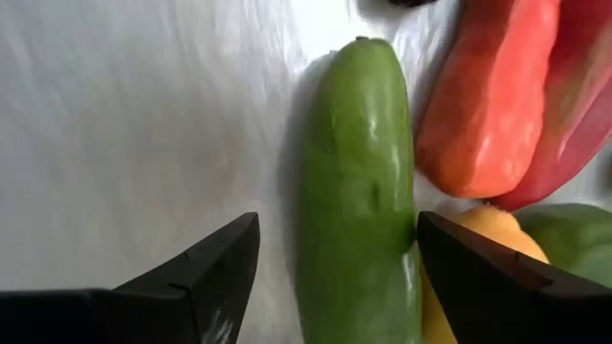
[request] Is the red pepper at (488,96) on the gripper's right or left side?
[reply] right
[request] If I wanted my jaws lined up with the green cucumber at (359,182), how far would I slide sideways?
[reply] right 0.6 cm
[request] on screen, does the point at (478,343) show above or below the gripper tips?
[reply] below
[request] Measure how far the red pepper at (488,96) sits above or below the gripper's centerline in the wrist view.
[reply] up 4.3 cm
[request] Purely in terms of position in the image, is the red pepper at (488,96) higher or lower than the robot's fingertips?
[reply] higher
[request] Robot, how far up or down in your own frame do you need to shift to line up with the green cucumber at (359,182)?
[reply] up 1.7 cm
